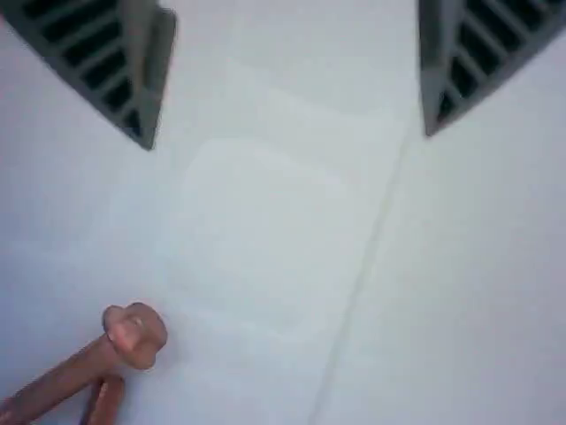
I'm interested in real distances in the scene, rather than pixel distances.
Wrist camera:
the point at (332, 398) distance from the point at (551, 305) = 146 millimetres
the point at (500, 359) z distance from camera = 246 millimetres
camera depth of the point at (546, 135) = 250 millimetres
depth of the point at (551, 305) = 247 millimetres
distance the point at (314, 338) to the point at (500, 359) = 114 millimetres
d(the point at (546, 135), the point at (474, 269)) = 95 millimetres
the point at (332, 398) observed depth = 246 millimetres
